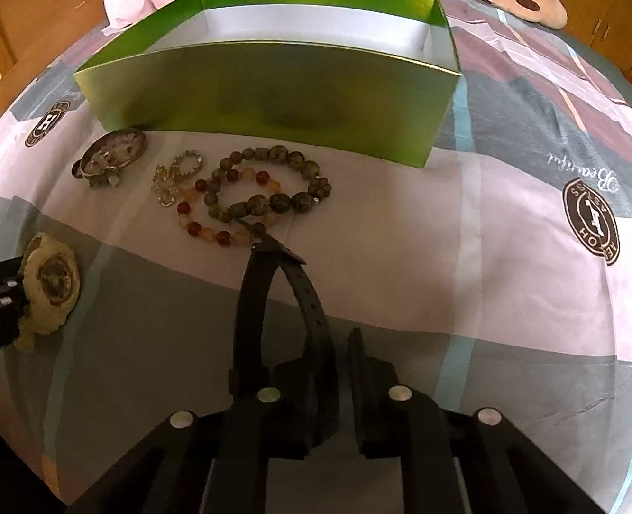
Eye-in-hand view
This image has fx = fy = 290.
The distance between the lens and the point at (189, 275) is 14.1 cm.
Looking through the camera, the black watch at (286, 307) is about 13.5 cm away.
The scene depth at the open green box at (268, 92) is 14.7 cm.
The straight-line distance between the black watch at (286, 307) and the point at (206, 364) is 4.7 cm.
